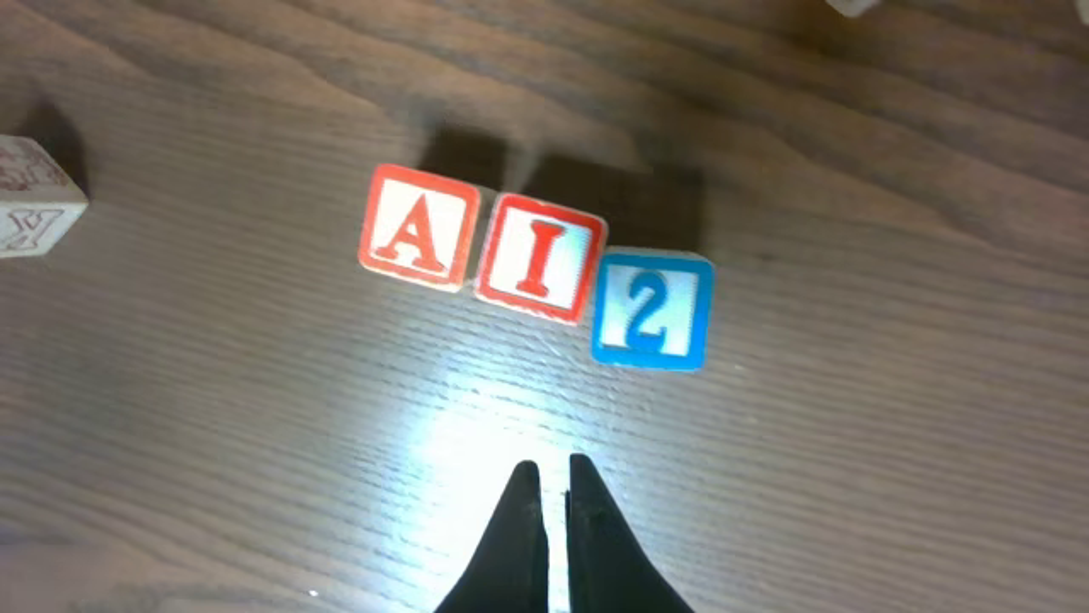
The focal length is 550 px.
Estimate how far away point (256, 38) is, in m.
0.177
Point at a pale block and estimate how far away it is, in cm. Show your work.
Pixel: (34, 196)
Edge pixels: (44, 150), (44, 254)
Size in the image = 254 - 150 = 104 px
True size ≈ 3.6 cm
Distance from the camera = focal length × true size / size in the image = 550 × 3.6 / 104 = 19.0 cm
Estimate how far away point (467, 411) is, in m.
0.189
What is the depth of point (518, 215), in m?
0.146
